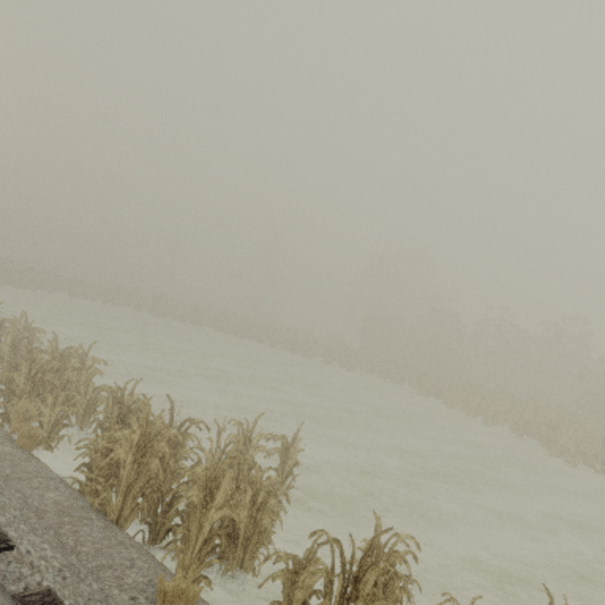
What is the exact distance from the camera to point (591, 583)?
9599mm

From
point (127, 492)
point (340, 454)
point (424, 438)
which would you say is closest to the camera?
point (127, 492)

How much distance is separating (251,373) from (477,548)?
717 inches

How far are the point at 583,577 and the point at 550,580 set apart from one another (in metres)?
1.02

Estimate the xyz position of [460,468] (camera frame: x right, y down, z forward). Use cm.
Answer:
(536, 563, 1661)

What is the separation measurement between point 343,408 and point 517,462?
25.5ft

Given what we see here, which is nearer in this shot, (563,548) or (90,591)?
(90,591)

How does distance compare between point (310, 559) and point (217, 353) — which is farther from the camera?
point (217, 353)

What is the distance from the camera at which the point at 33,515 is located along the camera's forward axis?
601cm

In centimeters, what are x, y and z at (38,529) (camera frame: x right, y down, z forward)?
(-278, 244, 560)

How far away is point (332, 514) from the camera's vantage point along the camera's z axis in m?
10.5

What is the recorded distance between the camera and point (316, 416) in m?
20.2

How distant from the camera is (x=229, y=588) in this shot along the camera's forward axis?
6790 millimetres

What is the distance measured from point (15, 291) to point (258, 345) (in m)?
17.1

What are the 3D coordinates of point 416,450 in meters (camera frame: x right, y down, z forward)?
(4.16, 5.41, 17.94)

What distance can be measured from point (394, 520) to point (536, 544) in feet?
11.2

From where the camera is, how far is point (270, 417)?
59.7 ft

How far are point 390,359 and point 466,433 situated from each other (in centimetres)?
1437

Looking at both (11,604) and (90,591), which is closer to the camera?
(11,604)

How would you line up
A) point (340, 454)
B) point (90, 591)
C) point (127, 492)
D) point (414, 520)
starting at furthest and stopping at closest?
point (340, 454) > point (414, 520) > point (127, 492) > point (90, 591)

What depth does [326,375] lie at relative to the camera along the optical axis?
3370cm
